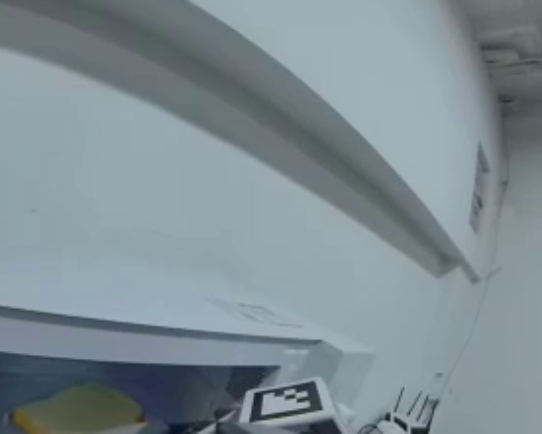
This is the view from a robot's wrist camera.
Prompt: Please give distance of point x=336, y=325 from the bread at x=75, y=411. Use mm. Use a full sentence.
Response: The straight-line distance between point x=336, y=325 and the bread at x=75, y=411 is 1084 millimetres.

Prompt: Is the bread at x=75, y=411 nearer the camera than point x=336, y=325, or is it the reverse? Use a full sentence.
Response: Between the bread at x=75, y=411 and point x=336, y=325, the one that comes first in depth is the bread at x=75, y=411.

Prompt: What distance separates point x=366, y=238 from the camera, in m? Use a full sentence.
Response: In camera coordinates, point x=366, y=238 has a depth of 1.280 metres.

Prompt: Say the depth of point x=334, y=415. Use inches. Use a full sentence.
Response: Point x=334, y=415 is at a depth of 6.7 inches.

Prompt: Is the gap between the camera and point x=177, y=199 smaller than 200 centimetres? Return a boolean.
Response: True

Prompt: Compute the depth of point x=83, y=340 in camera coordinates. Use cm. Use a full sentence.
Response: The camera sees point x=83, y=340 at a depth of 14.4 centimetres.

